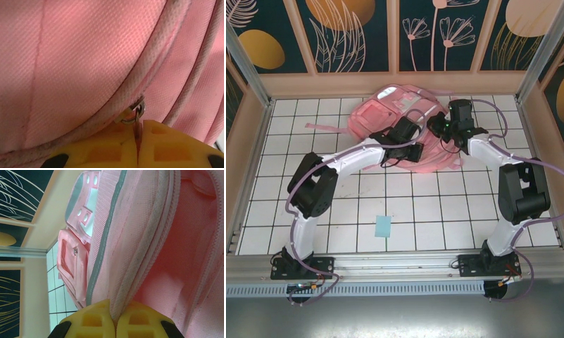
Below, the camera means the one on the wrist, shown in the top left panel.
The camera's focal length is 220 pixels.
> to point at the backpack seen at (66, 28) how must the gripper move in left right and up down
I'd say 20 millimeters to the left and 51 millimeters up.
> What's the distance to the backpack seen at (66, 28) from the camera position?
About 62 millimeters from the camera.
